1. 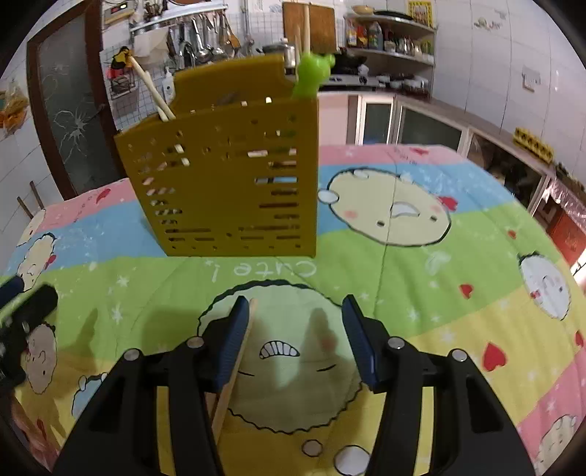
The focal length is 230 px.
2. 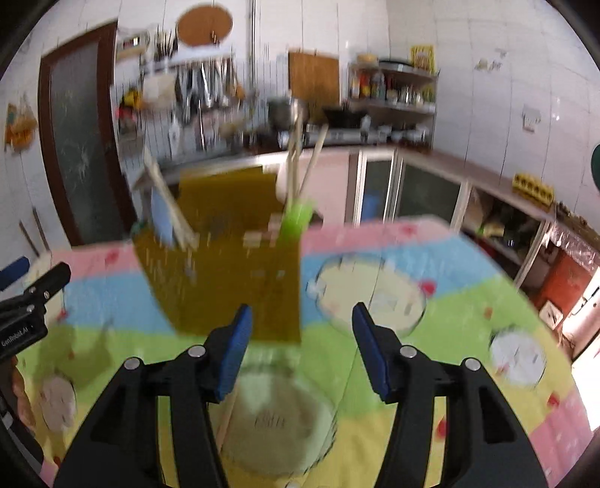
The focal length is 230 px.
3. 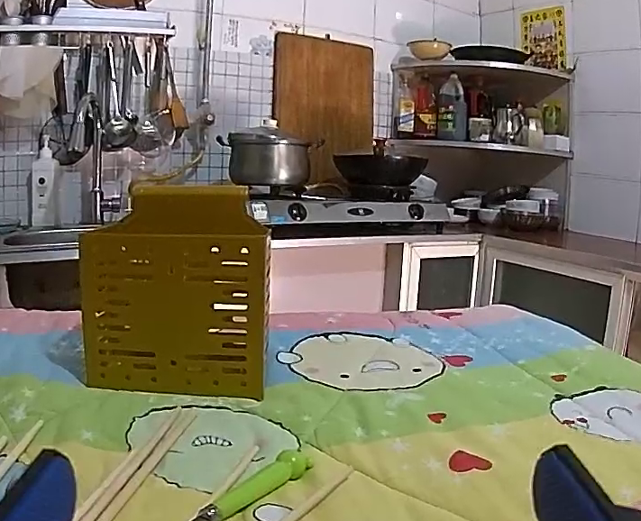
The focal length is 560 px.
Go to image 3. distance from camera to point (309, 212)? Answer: 152.8 cm
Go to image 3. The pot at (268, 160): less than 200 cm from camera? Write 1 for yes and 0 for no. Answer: 1
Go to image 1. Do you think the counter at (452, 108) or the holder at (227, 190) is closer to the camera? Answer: the holder
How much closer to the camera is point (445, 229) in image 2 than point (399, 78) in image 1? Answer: 97.3 cm
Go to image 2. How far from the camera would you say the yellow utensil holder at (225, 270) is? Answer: 17.9 cm
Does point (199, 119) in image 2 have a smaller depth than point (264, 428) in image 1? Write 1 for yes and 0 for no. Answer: 0
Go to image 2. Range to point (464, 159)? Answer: 134.7 cm
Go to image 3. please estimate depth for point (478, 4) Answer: 242.4 cm
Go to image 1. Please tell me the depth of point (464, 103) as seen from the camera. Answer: 110.7 cm
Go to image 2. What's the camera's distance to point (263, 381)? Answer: 19.5 cm
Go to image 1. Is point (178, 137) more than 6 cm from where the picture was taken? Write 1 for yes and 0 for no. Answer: 1
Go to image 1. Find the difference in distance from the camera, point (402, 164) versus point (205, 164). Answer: 15.8 cm
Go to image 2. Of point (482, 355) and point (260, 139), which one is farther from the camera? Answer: point (260, 139)
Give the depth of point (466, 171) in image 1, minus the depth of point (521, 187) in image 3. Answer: -196.9 cm
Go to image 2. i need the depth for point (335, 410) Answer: 16.9 cm
